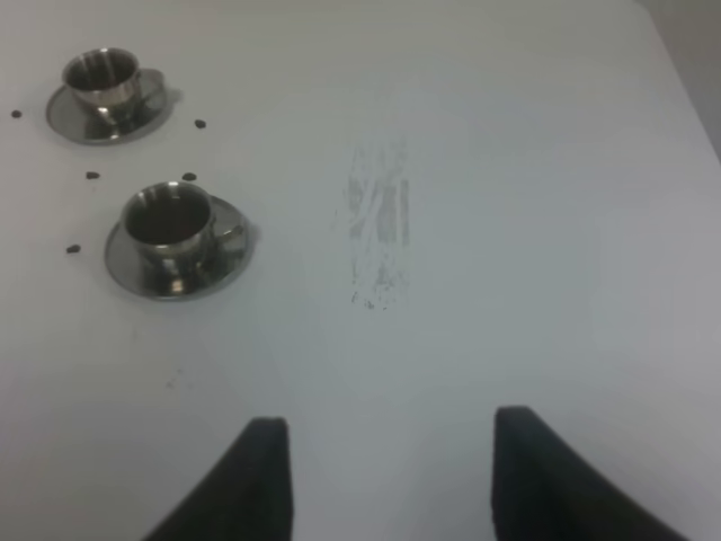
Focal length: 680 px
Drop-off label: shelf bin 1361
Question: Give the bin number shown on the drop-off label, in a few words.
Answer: Bin 1361

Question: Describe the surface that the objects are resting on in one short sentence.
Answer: The objects rest on a smooth, pale surface with some scuff marks near the middle.

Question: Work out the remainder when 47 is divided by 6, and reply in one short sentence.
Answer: The remainder is 5.

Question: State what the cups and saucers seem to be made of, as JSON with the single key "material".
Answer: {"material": "metal"}

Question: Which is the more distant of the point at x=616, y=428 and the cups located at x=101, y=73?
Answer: the cups located at x=101, y=73

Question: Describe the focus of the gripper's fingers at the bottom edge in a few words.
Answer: Blurry and out of focus.

